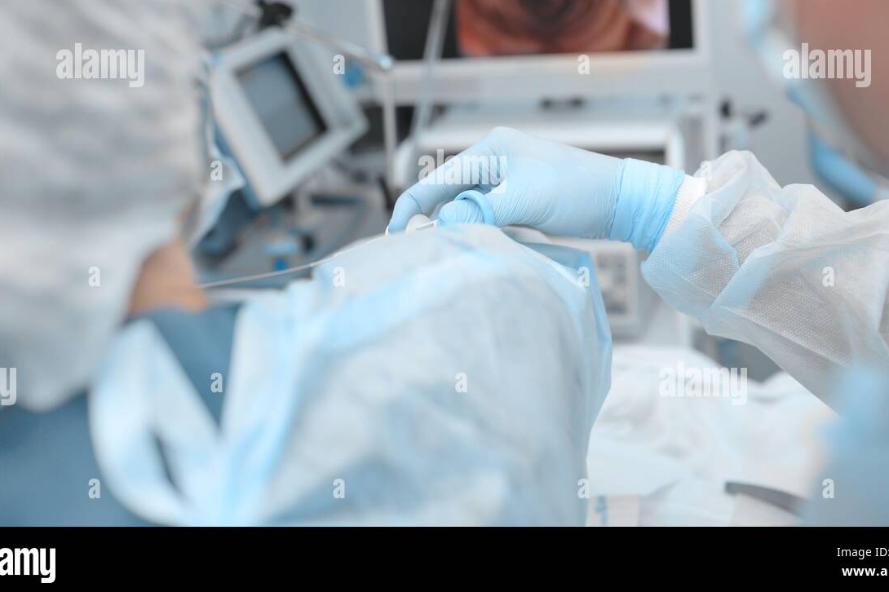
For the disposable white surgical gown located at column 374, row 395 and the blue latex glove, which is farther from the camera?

The blue latex glove.

